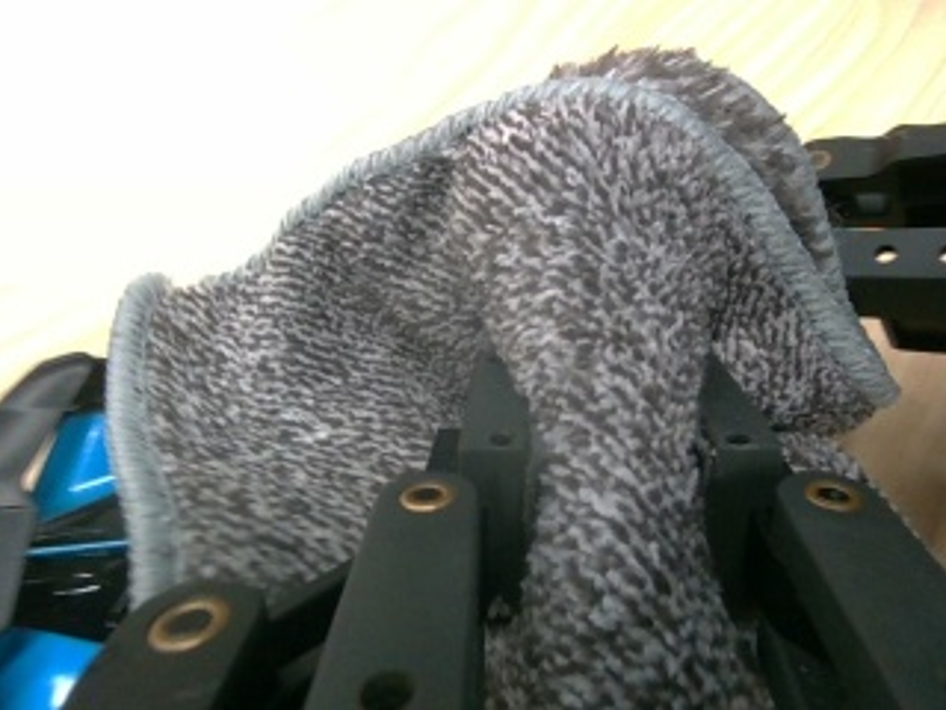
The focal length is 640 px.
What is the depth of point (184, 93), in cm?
19.0
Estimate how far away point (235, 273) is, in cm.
11.2
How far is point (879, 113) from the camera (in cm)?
23.4
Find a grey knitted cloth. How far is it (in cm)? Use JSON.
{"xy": [586, 232], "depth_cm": 8.1}
